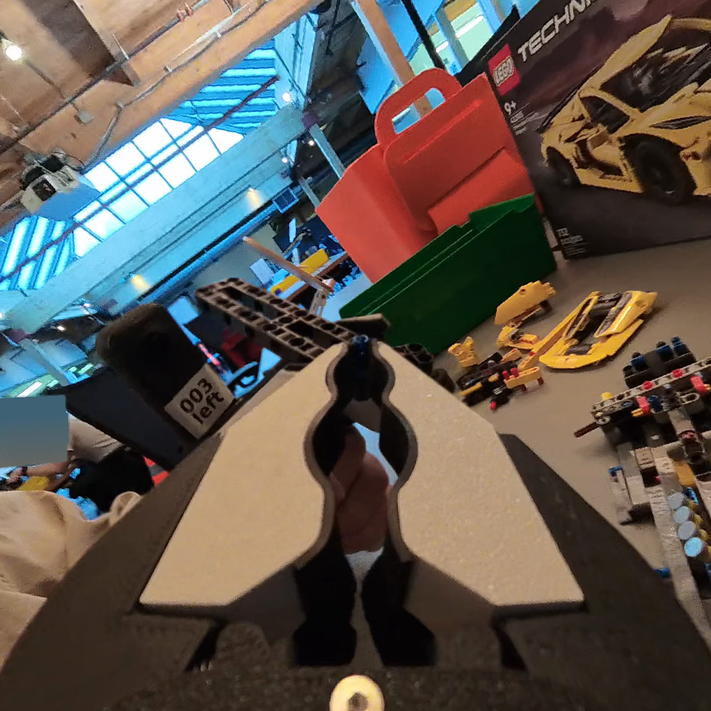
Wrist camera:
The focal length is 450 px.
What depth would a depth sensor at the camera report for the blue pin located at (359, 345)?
134 mm.
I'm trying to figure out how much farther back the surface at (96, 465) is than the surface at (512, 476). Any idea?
2218 mm.
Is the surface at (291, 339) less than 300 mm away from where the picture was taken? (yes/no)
Yes.
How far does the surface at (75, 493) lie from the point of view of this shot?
2314 mm.
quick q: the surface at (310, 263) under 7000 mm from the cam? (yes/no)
Yes.
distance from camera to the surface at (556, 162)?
531 mm.
